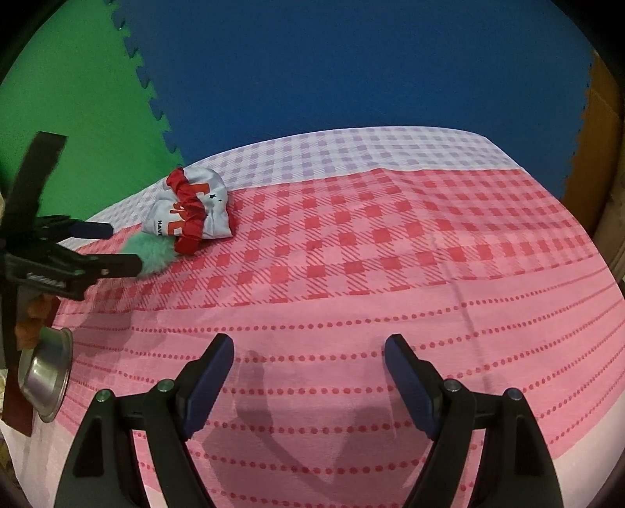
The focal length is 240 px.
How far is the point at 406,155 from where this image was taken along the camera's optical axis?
10.42 inches

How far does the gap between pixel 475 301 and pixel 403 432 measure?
89 mm

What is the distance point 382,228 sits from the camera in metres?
0.176

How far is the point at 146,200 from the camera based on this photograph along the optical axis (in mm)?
336

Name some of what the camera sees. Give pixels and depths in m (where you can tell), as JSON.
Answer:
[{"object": "pouch", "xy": [211, 211], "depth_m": 0.205}, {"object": "dark red tray", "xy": [15, 414]}, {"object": "puff", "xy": [156, 250], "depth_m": 0.187}, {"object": "steel bowl", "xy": [47, 375]}]

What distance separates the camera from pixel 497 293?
121 millimetres

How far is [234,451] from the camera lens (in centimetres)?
9.3

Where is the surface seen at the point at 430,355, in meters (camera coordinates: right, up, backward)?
(0.064, -0.045, -0.109)

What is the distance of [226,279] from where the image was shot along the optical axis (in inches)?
6.86

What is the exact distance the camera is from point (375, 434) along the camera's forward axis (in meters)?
0.089

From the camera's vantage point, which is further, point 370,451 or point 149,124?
point 149,124

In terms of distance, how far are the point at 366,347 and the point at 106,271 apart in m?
0.169

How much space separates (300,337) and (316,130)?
1.117 ft

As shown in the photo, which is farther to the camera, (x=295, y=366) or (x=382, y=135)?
(x=382, y=135)

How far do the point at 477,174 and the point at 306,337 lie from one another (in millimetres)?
271

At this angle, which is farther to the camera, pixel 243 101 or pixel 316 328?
pixel 243 101

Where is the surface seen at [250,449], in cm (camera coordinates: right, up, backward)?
(-2.9, -9.1, -9.3)

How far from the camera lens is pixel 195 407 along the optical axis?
67mm
